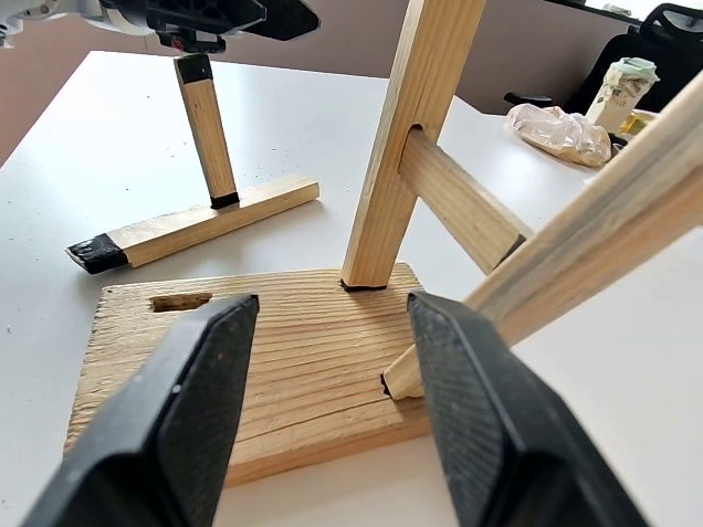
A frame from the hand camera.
Guess how far point (75, 295) is from the lens.
(1) 13 centimetres
(2) 24 centimetres
Answer: (2)
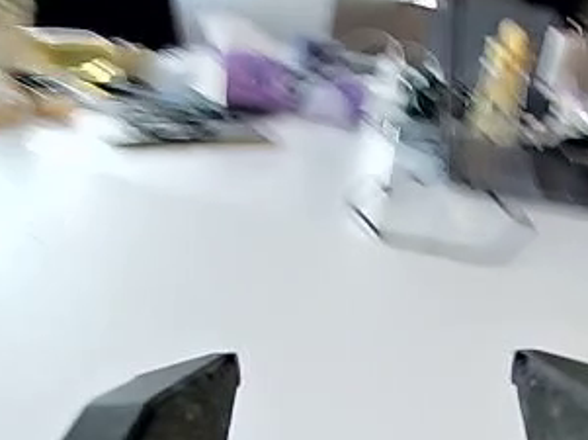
Guess how far point (338, 227) is from the lens.
(1) 49 centimetres
(2) 35 centimetres
Answer: (1)
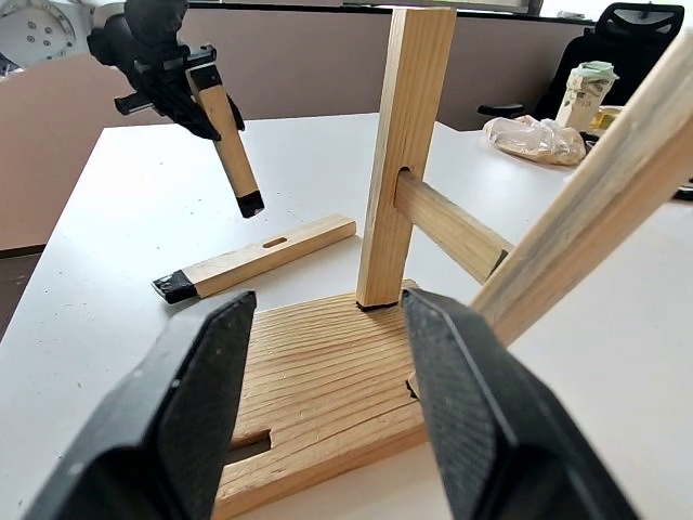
Guess how far point (47, 327) is from the lens.
(1) 133 centimetres
(2) 61 centimetres
(3) 28 centimetres
Answer: (3)
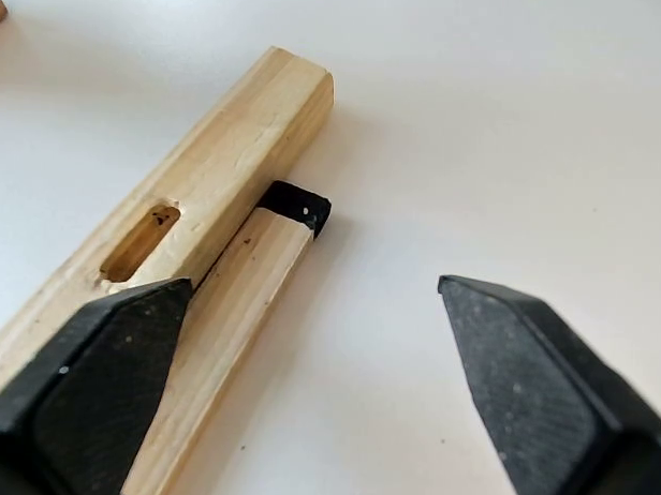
Guess how far point (176, 158) is from the lens.
(1) 26 centimetres
(2) 12 centimetres
Answer: (2)
